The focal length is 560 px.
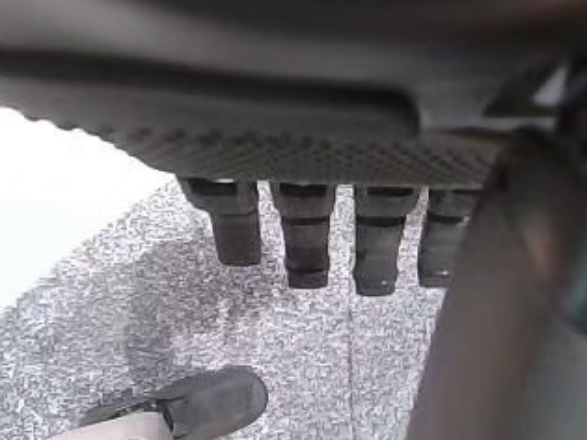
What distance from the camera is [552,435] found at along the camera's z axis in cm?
4.7

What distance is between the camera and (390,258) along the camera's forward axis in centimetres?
18.1

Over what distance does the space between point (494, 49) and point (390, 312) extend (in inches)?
22.58

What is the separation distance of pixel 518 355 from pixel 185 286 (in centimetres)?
56.5

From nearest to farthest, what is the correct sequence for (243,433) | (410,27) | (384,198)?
(410,27) → (384,198) → (243,433)

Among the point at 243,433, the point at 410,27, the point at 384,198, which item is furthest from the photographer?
the point at 243,433

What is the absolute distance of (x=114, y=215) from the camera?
1.971 ft

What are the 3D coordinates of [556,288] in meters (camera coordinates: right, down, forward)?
(0.023, 0.006, 0.048)

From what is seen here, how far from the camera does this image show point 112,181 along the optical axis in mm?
609

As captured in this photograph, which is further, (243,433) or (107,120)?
(243,433)

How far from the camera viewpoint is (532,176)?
56 millimetres

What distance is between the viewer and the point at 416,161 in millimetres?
74

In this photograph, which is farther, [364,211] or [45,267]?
[45,267]

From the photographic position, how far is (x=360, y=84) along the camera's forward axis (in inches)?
2.30

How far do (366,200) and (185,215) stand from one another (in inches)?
18.83

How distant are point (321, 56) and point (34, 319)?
0.577 meters

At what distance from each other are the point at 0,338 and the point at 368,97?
1.919 feet

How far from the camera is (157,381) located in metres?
0.566

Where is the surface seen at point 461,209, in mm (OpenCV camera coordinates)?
(41, -2, 139)

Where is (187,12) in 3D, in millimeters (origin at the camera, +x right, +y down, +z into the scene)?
(-9, -18, 55)

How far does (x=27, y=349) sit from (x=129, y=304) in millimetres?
103

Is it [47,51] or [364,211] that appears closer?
[47,51]

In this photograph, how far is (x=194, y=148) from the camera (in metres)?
0.080
